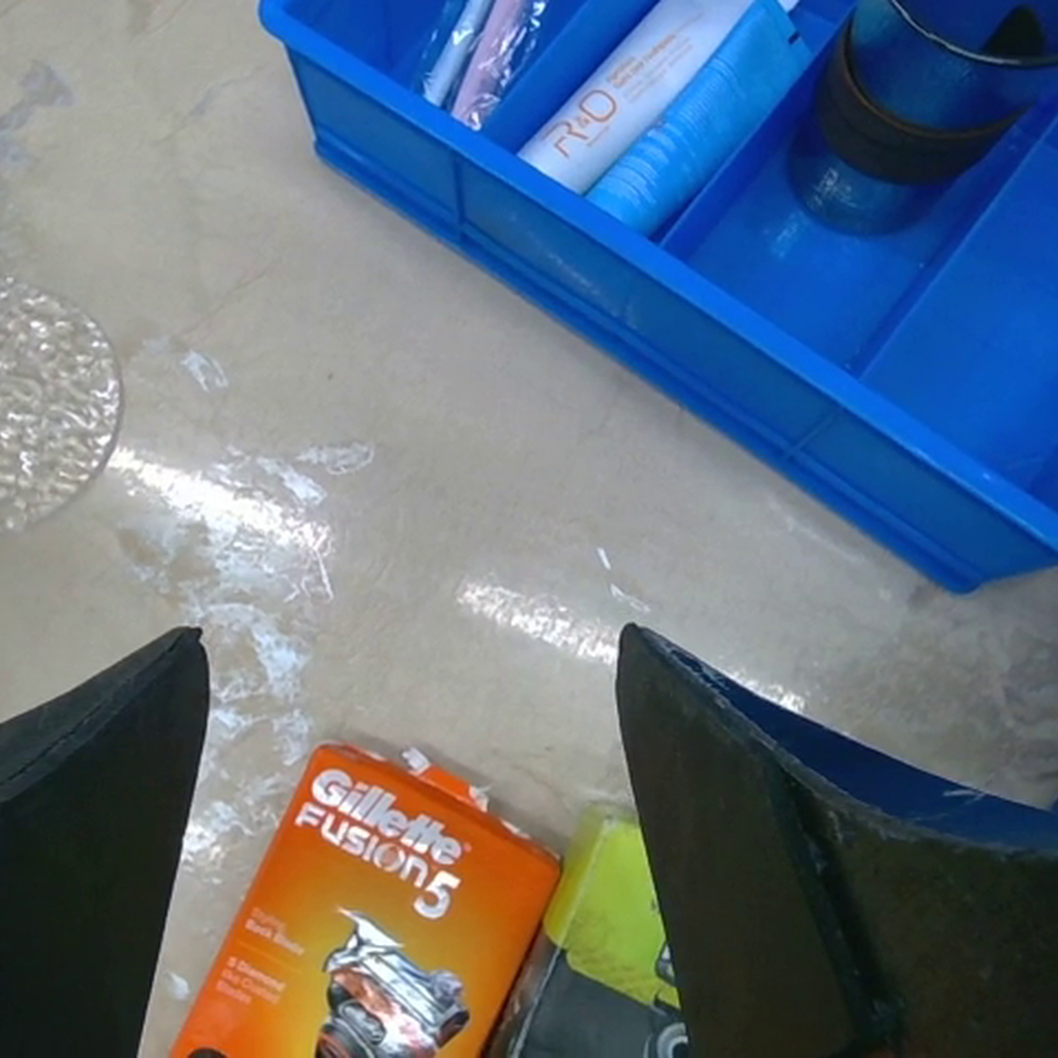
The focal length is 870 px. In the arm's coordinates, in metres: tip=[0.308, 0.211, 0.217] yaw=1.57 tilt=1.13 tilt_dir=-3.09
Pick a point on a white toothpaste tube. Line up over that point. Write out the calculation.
White toothpaste tube: at (653, 65)
Spot straight below the gripper: (474, 714)
Gap right in the picture: about 0.081 m
Gap up in the picture: about 0.263 m
Picture right, in the arm's axes = (cos(yaw), sin(yaw)) = (cos(1.57), sin(1.57)) = (0.001, 1.000)
Picture up, in the arm's axes = (-sin(yaw), cos(yaw)) = (-1.000, 0.001)
Move = gap right * picture right + gap up * picture up = 0.081 * (0.001, 1.000) + 0.263 * (-1.000, 0.001) = (-0.263, 0.081) m
Target = tip + move = (0.308, 0.211) + (-0.263, 0.081) = (0.045, 0.292) m
Distance to move = sqrt((-0.263)^2 + 0.081^2) = 0.275 m
Lined up already (within 0.02 m)? 0.275 >= 0.02, so no
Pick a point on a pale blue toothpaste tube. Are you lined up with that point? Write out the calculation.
Pale blue toothpaste tube: at (737, 89)
Spot straight below the gripper: (474, 714)
Gap right in the picture: about 0.114 m
Gap up in the picture: about 0.249 m
Picture right, in the arm's axes = (cos(yaw), sin(yaw)) = (cos(1.57), sin(1.57)) = (0.001, 1.000)
Picture up, in the arm's axes = (-sin(yaw), cos(yaw)) = (-1.000, 0.001)
Move = gap right * picture right + gap up * picture up = 0.114 * (0.001, 1.000) + 0.249 * (-1.000, 0.001) = (-0.249, 0.114) m
Target = tip + move = (0.308, 0.211) + (-0.249, 0.114) = (0.059, 0.325) m
Distance to move = sqrt((-0.249)^2 + 0.114^2) = 0.274 m
Lined up (within 0.02 m)? 0.274 >= 0.02, so no
